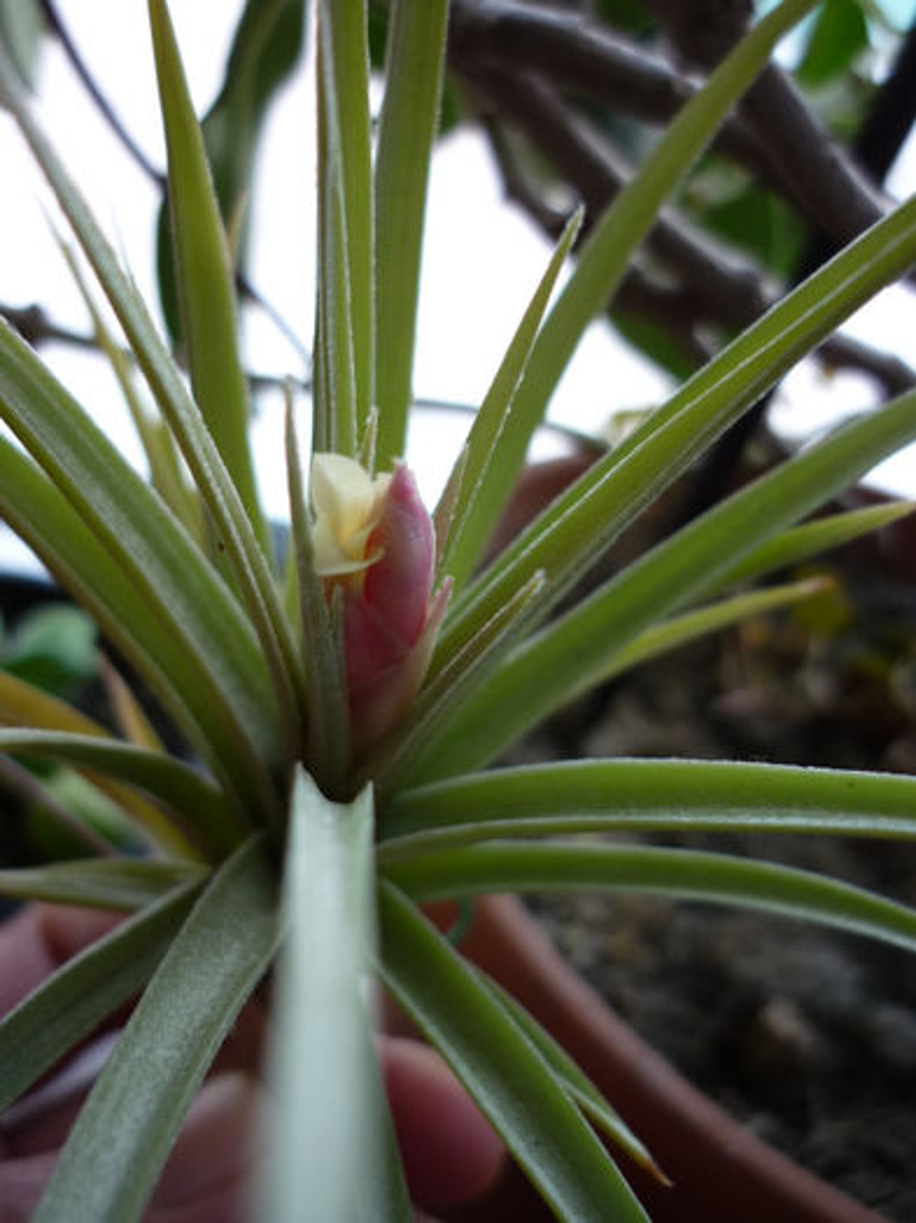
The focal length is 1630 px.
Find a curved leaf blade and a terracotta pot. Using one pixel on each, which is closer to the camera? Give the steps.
Curved leaf blade: at (499, 1068), depth ≈ 18.7 cm
Terracotta pot: at (639, 1098), depth ≈ 24.8 cm
Comparison: 18.7 < 24.8
Closer to the camera: curved leaf blade
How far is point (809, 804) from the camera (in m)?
0.183
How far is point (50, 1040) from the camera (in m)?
0.188
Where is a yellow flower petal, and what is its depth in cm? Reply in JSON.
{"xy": [343, 513], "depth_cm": 18.1}
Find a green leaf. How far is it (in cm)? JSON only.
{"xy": [315, 634], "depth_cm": 18.4}
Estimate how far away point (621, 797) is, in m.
0.192
